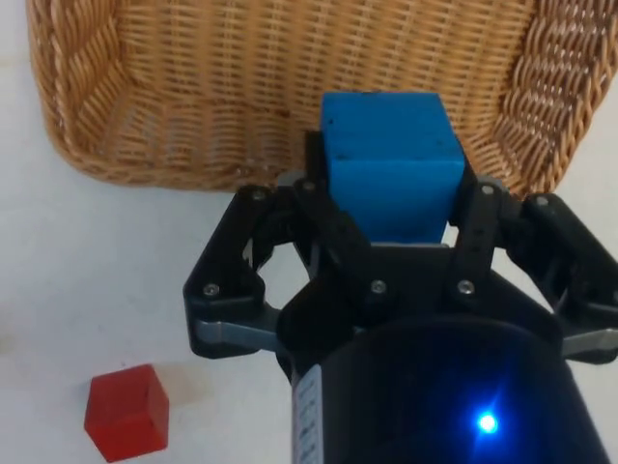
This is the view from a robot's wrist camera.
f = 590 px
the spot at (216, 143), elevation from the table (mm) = 41
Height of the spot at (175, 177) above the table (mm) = 63
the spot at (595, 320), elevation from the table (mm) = 255
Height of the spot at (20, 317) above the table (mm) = 0
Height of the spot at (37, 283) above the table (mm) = 0
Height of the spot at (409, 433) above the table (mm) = 291
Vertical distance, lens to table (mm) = 351
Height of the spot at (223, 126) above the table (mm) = 29
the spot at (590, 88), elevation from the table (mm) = 66
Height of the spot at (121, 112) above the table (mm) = 29
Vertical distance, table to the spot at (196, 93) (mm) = 15
